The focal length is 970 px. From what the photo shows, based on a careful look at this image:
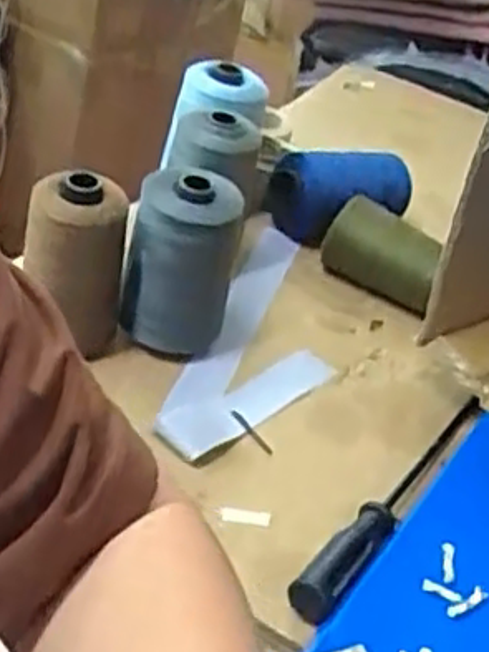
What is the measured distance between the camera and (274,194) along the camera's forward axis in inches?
33.04

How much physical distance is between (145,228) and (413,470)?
22.5 cm

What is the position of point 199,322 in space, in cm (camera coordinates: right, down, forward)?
(-3.0, -0.2, 64.8)

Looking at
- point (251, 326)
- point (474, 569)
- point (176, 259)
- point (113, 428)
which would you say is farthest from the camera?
point (251, 326)

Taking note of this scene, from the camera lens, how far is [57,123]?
168.3cm

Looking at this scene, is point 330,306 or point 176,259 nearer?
point 176,259

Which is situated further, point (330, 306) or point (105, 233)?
point (330, 306)

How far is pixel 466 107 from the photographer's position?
1101mm

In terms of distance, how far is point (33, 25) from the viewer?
1600 mm

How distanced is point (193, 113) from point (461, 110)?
0.488 metres

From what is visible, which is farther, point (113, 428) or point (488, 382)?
point (488, 382)

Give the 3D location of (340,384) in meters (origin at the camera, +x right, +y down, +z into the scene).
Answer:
(0.067, 0.041, 0.680)

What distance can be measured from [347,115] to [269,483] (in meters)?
0.610

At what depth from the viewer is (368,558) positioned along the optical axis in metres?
0.525

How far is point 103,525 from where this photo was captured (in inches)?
11.94

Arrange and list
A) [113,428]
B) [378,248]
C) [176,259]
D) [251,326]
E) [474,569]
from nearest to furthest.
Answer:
[113,428] < [474,569] < [176,259] < [251,326] < [378,248]

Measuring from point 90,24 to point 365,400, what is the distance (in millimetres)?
1086

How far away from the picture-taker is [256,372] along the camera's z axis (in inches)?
25.78

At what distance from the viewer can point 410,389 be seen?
685 millimetres

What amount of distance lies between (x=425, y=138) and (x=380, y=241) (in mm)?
355

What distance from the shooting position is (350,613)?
48.4 centimetres

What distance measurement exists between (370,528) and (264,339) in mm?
183

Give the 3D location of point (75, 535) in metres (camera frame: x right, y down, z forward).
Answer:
(-0.052, 0.064, 0.291)
